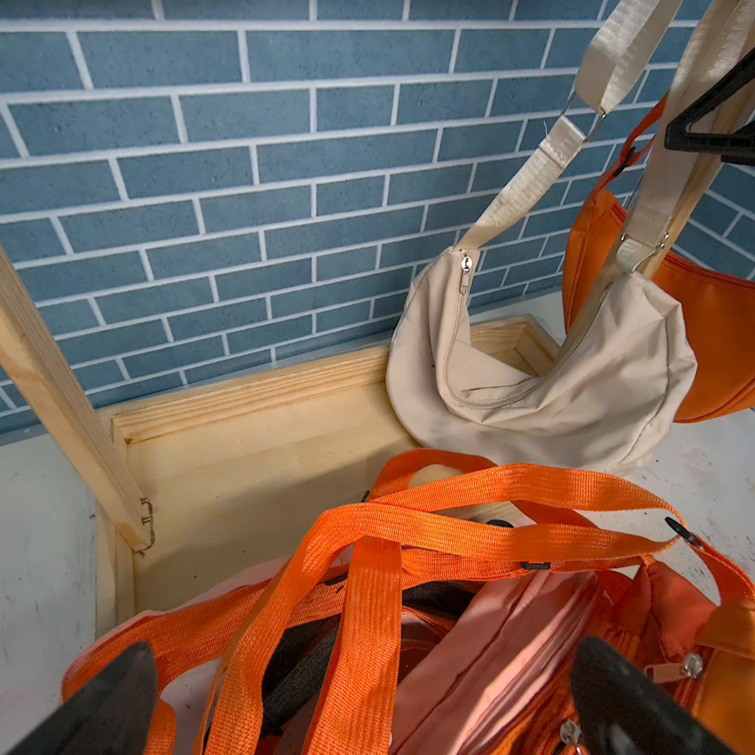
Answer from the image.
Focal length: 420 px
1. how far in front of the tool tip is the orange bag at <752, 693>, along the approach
4.8cm in the pointing direction.
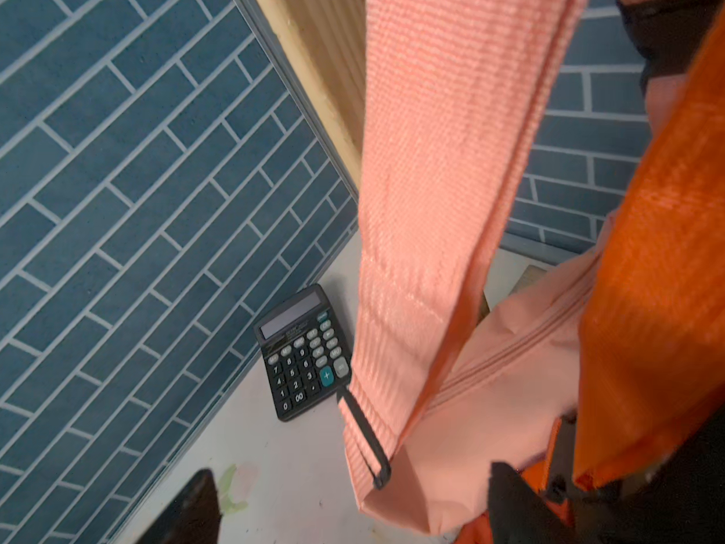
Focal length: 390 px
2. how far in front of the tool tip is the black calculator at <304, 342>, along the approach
36.0cm in the pointing direction.
